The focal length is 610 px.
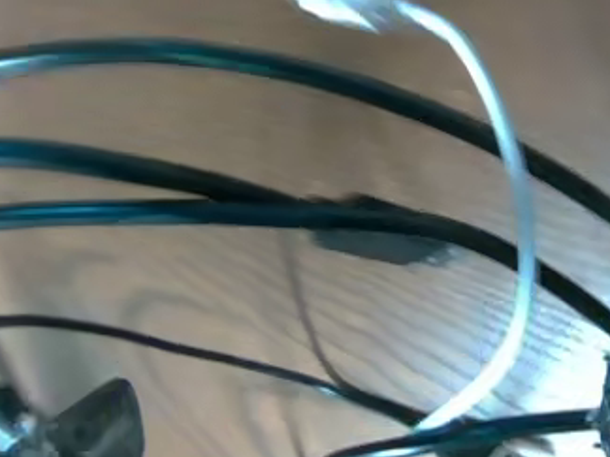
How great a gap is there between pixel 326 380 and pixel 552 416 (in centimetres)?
10.4

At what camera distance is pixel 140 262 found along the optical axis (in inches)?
14.88

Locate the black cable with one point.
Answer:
(228, 217)

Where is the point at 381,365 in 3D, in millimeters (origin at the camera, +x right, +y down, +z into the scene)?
(31, 56, 248)

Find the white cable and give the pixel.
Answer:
(524, 260)

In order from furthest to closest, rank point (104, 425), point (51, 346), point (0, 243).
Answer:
point (0, 243) > point (51, 346) > point (104, 425)

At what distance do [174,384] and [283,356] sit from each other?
4.01 inches

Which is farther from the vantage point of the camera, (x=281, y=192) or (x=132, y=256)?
(x=132, y=256)

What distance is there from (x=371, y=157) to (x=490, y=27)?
0.222 ft

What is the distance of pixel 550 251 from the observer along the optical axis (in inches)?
7.54

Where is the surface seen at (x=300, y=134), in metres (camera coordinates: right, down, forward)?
(-0.001, -0.042, 0.270)

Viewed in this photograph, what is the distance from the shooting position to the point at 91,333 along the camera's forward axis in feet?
1.42

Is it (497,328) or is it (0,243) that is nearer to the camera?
(497,328)

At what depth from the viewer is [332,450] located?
0.895 feet

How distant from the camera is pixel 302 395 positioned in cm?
28.4

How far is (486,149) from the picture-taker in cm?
20.4

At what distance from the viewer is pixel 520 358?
20.3 cm

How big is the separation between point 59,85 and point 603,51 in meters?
0.37

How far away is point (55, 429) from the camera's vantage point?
0.257 ft
